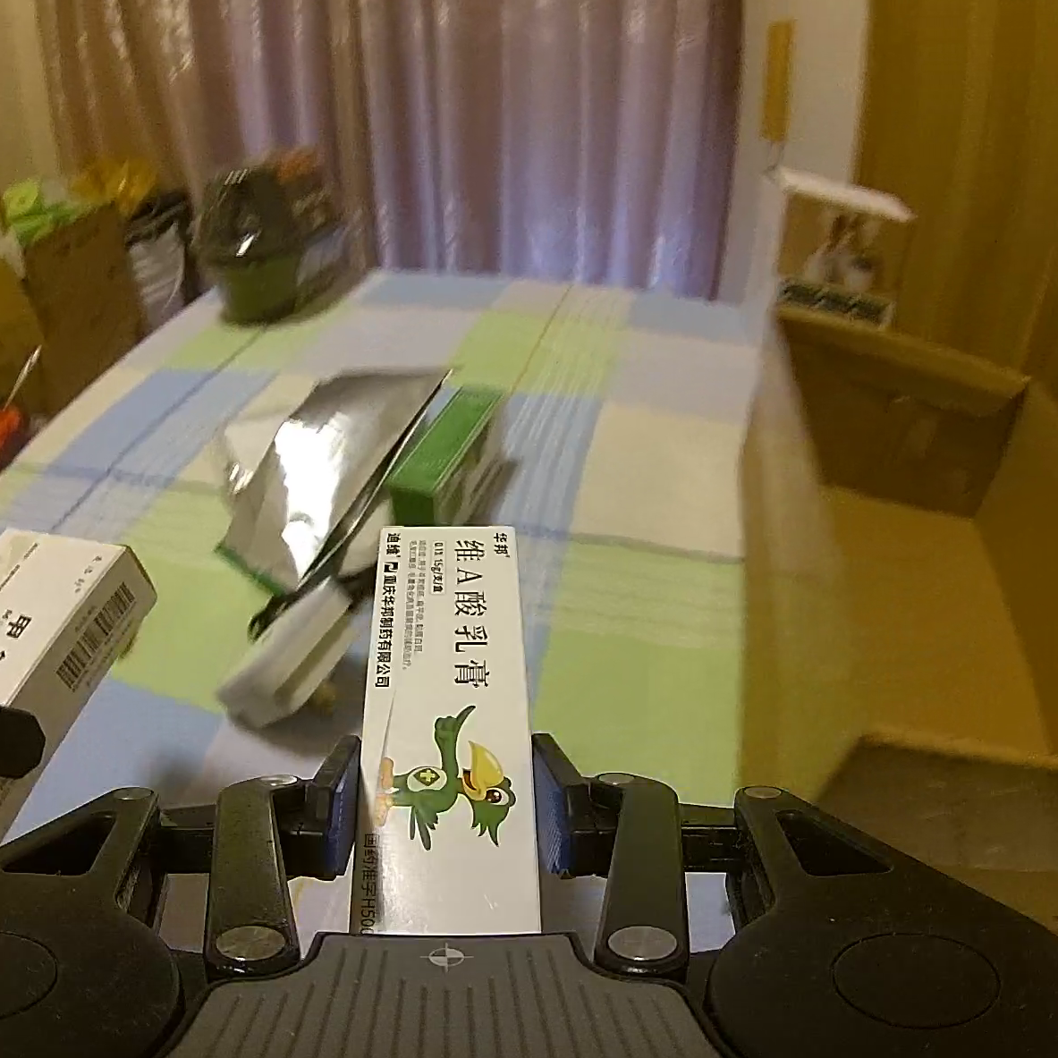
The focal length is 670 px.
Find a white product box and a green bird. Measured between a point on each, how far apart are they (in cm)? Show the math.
White product box: at (444, 861), depth ≈ 11.3 cm
Green bird: at (429, 789), depth ≈ 12.3 cm
Offset in the image plane ≈ 1.1 cm
Depth offset = 12.3 - 11.3 = 1.0 cm
Straight-line distance = √(offset in the image plane² + depth offset²) = √(1.1² + 1.0²) = 1.5 cm
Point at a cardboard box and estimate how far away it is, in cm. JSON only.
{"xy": [956, 590], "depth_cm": 35.0}
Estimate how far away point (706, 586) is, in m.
0.37
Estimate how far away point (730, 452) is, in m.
0.47
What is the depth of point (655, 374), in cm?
55.3
